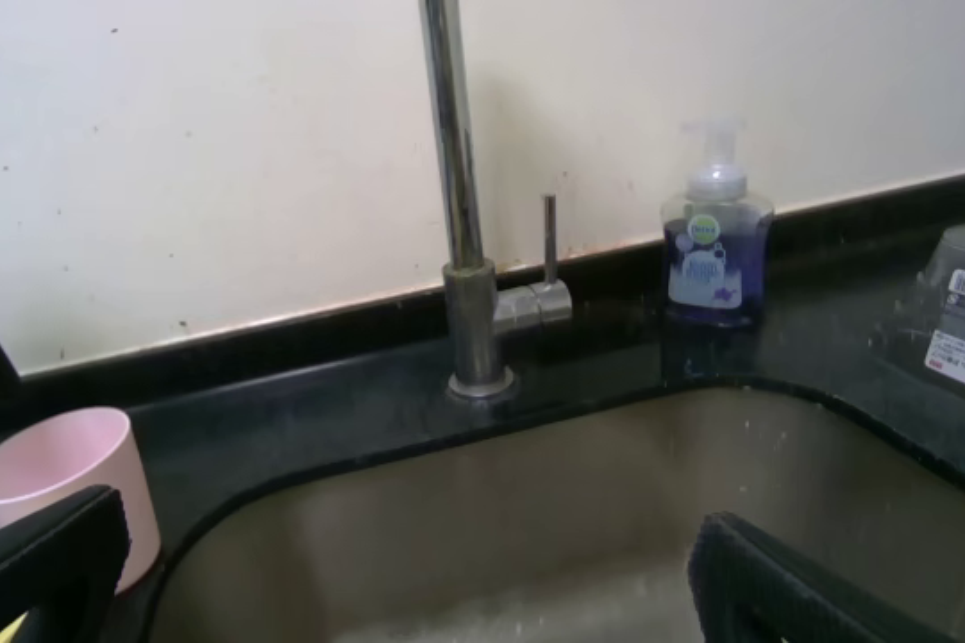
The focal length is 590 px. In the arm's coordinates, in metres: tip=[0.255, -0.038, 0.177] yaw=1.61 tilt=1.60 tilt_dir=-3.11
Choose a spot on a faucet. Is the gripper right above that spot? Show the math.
Faucet: at (454, 213)
Where the gripper would land: below the picture
Gap right in the picture ≈ 0.019 m
Gap up in the picture ≈ 0.324 m
Picture right, in the arm's axes = (cos(yaw), sin(yaw)) = (cos(1.61), sin(1.61)) = (-0.039, 0.999)
Picture up, in the arm's axes = (-sin(yaw), cos(yaw)) = (-0.999, -0.039)
Move = gap right × picture right + gap up × picture up = 0.019 × (-0.039, 0.999) + 0.324 × (-0.999, -0.039) = (-0.324, 0.006) m
Goal = tip + move = (0.255, -0.038) + (-0.324, 0.006) = (-0.069, -0.032) m
Distance to move = √((-0.324)² + 0.006²) = 0.324 m
Lined up (within 0.02 m)? 0.324 ≥ 0.02, so no
